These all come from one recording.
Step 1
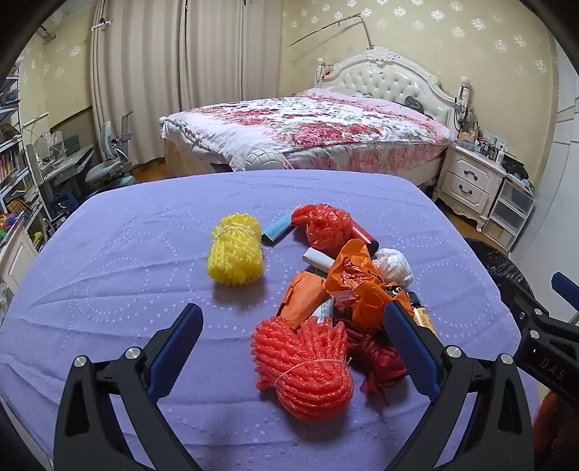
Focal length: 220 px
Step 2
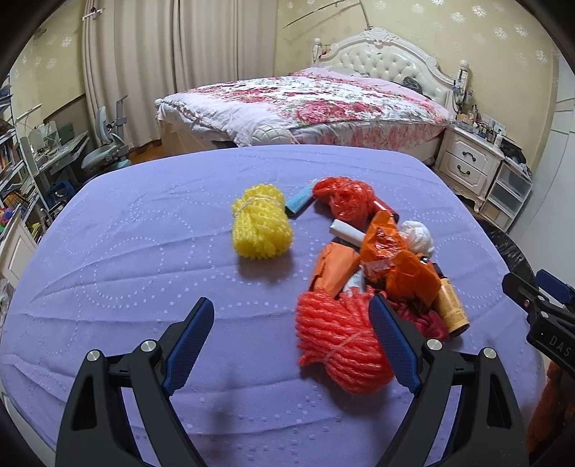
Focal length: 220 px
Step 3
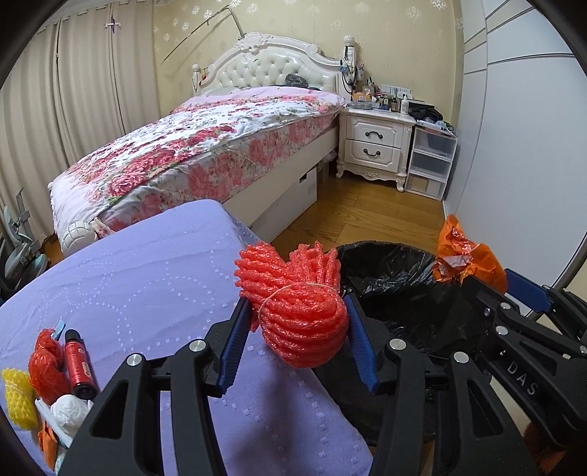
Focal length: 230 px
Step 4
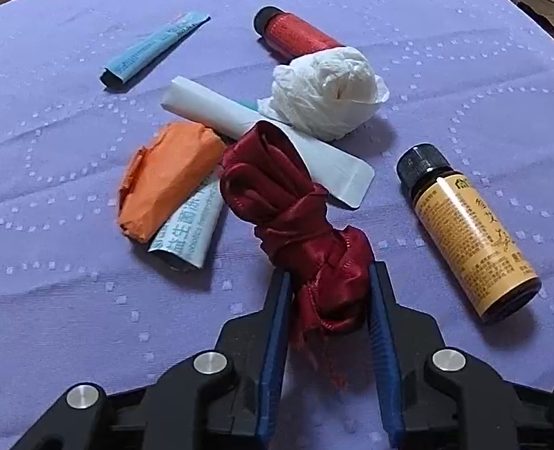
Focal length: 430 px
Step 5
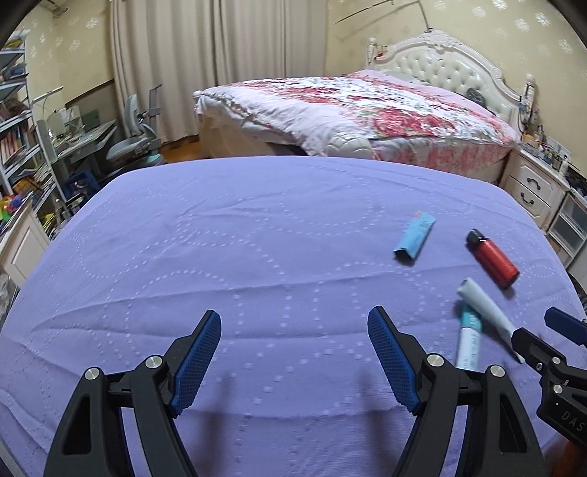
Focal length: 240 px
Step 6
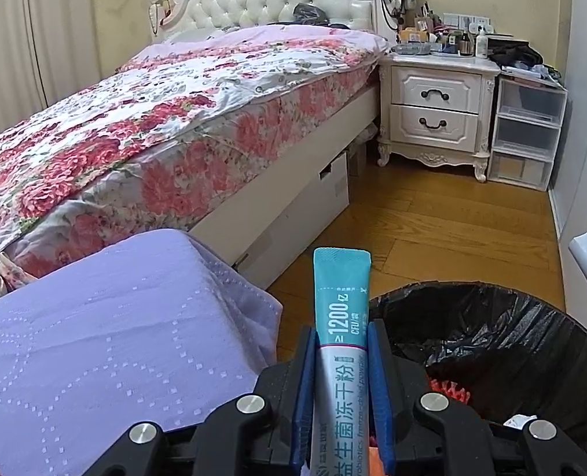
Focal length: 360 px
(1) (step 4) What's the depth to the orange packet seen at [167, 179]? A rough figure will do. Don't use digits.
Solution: One hundred forty-nine millimetres.
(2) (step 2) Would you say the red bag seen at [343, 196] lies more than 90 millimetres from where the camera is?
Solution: Yes.
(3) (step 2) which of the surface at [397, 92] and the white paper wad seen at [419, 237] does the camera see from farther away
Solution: The surface at [397, 92].
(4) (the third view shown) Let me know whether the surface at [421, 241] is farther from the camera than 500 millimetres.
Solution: Yes.
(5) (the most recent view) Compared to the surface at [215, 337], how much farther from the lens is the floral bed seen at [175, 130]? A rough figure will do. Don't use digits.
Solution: Four hundred forty millimetres.
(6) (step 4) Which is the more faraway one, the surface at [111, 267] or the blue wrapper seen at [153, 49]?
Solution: The blue wrapper seen at [153, 49].
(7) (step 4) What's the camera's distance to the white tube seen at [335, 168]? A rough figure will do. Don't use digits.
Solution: One hundred sixty-four millimetres.
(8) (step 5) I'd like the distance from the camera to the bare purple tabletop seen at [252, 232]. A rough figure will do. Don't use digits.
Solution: Two hundred twenty millimetres.
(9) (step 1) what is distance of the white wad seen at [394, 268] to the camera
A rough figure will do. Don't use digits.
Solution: One hundred seventy-two millimetres.
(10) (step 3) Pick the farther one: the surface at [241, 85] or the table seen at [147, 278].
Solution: The surface at [241, 85].
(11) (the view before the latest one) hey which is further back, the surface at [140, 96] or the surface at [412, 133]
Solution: The surface at [140, 96].
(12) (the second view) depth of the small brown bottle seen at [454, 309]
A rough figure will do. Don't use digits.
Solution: One hundred thirty-seven millimetres.
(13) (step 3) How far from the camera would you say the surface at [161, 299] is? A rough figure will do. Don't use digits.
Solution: One hundred sixty-seven millimetres.
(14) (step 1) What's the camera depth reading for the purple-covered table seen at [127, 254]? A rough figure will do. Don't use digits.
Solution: Two hundred twenty-seven millimetres.
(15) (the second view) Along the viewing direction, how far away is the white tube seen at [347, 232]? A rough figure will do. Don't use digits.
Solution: One hundred ninety-eight millimetres.
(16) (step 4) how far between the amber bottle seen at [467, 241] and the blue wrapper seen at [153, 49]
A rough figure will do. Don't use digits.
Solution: One hundred ninety-five millimetres.
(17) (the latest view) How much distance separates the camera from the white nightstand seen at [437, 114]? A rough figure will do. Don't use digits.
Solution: One thousand four hundred five millimetres.
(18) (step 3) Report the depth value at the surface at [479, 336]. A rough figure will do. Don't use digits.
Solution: One hundred ninety-five millimetres.
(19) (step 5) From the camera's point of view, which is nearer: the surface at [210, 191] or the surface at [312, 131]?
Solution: The surface at [210, 191].
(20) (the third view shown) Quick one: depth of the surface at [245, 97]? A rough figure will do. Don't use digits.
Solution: One thousand four hundred sixty-eight millimetres.
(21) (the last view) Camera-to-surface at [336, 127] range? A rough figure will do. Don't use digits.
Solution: One thousand two hundred twenty-six millimetres.
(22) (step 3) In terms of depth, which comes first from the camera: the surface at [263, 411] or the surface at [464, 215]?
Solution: The surface at [263, 411].
